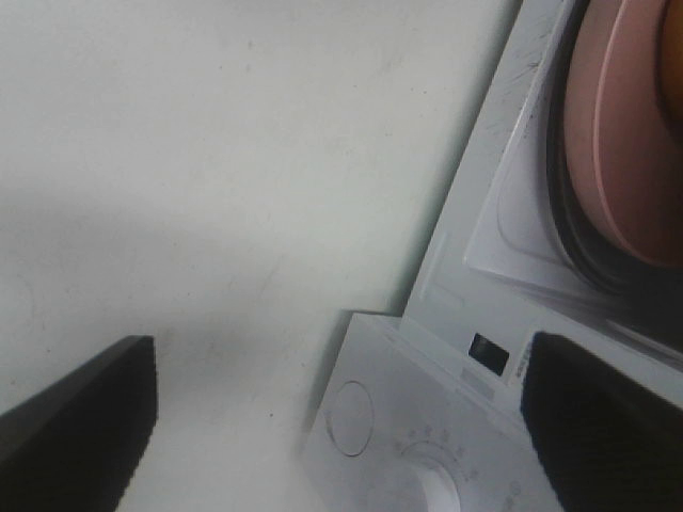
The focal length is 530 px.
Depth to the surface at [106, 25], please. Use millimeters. 213mm
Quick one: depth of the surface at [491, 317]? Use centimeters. 22.2cm
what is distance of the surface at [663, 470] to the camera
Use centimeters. 7.5cm
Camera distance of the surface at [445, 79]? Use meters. 0.298m
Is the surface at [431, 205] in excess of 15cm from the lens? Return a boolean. true
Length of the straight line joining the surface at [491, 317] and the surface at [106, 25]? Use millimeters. 195mm
